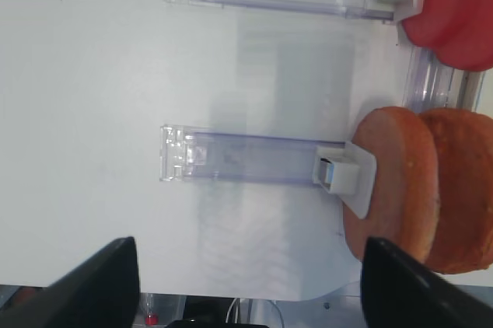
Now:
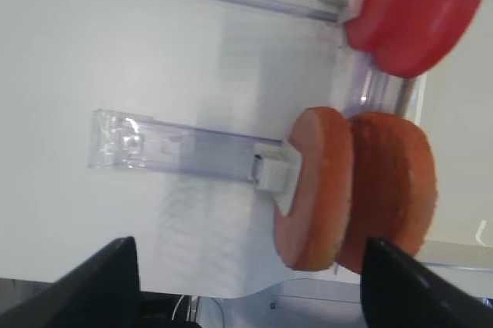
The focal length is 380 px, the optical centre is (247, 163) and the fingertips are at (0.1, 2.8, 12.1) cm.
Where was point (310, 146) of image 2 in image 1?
[386, 147]
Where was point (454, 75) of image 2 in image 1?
out of view
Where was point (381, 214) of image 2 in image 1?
[466, 212]
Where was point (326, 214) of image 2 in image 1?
[416, 216]
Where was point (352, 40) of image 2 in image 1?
[413, 37]
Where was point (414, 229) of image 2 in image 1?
out of view
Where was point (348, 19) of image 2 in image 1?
[408, 16]
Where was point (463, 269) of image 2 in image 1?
out of view
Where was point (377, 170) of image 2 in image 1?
[456, 168]
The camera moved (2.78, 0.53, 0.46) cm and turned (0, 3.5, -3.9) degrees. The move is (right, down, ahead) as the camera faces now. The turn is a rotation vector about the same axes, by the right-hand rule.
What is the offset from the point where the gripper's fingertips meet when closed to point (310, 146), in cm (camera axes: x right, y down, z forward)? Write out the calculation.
Match in image 1: (386, 147)
Lens distortion: small
With the camera's turn undone = (386, 147) rotated by (0, -3.5, 3.9) degrees = (361, 156)
Shift in x = 361 - 310 = 51 px
Pixels from centre = 361 - 247 = 114 px
Depth = (focal length * move right - pixels from centre * move ahead) / shift = (380 * 2.78 - 114 * 0.46) / 51 = (1056.4 - 52.44) / 51 = 1003.96 / 51 = 19.7 cm
Right of the camera = (x - centre x) * depth / focal length = (310 - 247) * 19.7 / 380 = 3.3 cm
Down from the camera = (y - centre y) * depth / focal length = (146 - 163) * 19.7 / 380 = -0.9 cm
Offset = (right, down, depth) - fingertips = (3.3, -0.9, 19.7) - (0.1, 2.8, 12.1) = (3.2, -3.7, 7.6) cm
Between the fingers? no
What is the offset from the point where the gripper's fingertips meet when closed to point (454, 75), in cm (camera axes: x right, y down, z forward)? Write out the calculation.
Match in image 1: out of view, so can't triangulate
Estimated depth ≈ 26.9 cm
Right of the camera ≈ 14.5 cm
Down from the camera ≈ -6.2 cm
Offset = (right, down, depth) - fingertips = (14.5, -6.2, 26.9) - (0.1, 2.8, 12.1) = (14.4, -9.0, 14.8) cm
Between the fingers? no
